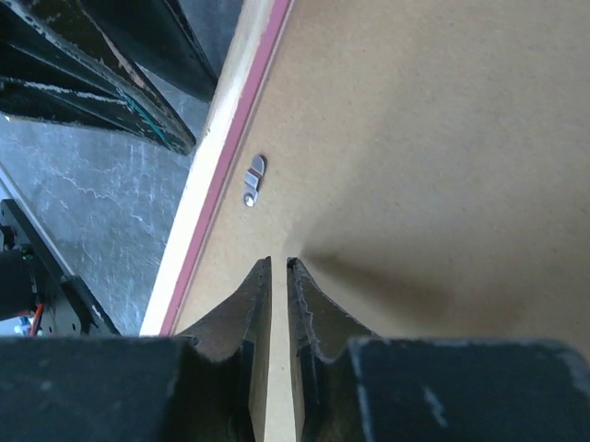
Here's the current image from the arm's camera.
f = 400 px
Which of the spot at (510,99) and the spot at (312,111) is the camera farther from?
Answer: the spot at (312,111)
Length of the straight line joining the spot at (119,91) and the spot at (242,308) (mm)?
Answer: around 100 millimetres
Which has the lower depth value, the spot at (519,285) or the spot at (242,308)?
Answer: the spot at (242,308)
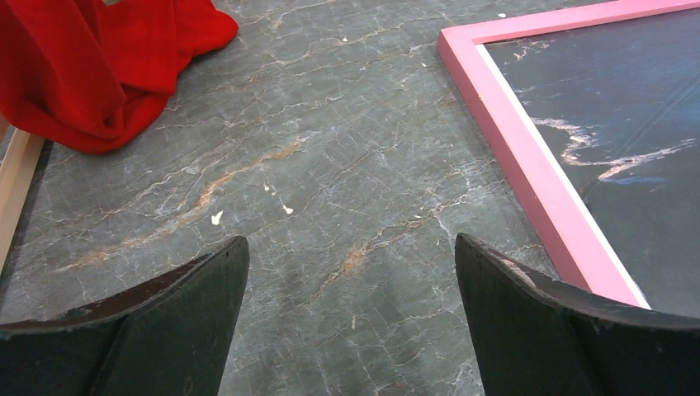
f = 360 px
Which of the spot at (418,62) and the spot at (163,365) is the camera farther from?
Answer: the spot at (418,62)
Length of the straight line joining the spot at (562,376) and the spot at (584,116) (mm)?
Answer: around 253 millimetres
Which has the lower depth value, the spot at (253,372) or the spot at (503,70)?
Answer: the spot at (253,372)
